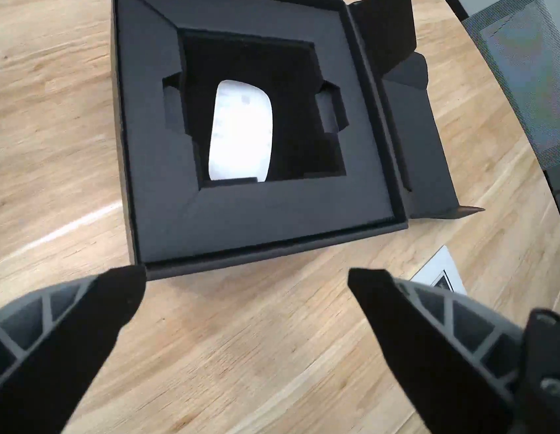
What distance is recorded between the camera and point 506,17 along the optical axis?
2.340 feet

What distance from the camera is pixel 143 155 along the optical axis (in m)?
0.188

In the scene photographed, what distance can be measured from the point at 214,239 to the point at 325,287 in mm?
238

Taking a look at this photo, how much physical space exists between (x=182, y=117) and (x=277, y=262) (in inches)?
8.47

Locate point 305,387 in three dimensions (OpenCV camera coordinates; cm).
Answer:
(3.2, 19.8, 37.4)

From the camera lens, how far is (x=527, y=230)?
2.199 ft

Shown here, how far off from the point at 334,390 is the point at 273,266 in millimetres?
169

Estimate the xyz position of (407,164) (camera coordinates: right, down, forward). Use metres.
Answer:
(0.193, -0.077, 0.484)

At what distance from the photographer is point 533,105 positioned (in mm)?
763

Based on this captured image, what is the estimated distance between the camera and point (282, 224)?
0.737 ft

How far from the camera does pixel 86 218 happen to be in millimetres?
291

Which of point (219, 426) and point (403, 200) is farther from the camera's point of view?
point (219, 426)

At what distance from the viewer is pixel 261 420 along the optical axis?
0.344m

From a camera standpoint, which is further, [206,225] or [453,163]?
[453,163]

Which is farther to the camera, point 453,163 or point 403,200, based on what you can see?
point 453,163

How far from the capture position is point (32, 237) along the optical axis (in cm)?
26.6

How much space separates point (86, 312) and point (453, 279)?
1.827 ft

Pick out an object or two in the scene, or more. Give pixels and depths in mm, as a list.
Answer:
- open box (255, 227): 215 mm
